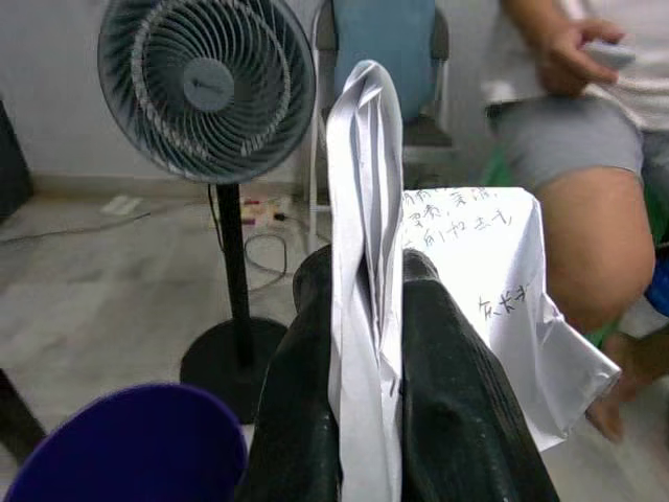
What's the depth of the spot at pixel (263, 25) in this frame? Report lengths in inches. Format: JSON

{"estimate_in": 20.2}

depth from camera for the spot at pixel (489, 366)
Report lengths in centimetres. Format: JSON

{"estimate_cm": 6.1}

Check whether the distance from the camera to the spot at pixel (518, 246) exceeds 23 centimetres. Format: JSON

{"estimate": false}

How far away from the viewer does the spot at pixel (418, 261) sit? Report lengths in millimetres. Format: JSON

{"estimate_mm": 80}

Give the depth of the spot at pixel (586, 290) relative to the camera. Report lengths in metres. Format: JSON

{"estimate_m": 0.517}

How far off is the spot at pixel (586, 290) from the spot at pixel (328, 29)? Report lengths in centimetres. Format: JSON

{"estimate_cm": 106.0}

